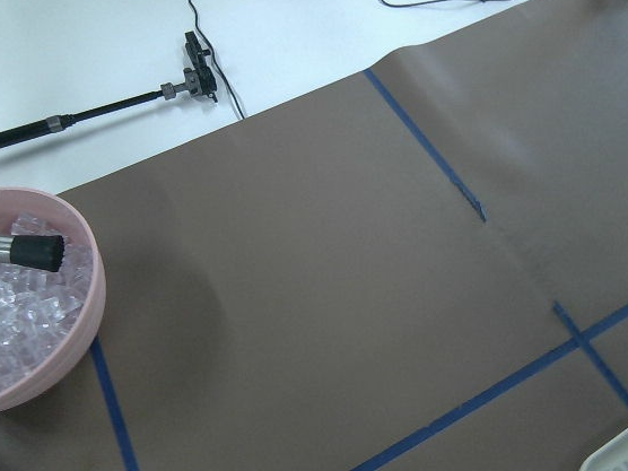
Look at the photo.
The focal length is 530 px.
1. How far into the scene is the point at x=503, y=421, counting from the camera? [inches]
17.9 in or so.
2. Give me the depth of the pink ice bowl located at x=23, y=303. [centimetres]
Approximately 47.6 cm.
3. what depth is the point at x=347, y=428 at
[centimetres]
Roughly 45.4 cm from the viewpoint.
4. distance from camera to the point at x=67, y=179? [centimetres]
It's roughly 59.4 cm from the lens.
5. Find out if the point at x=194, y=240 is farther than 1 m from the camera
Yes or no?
no
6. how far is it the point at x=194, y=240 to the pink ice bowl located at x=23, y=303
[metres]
They're about 0.165 m apart.
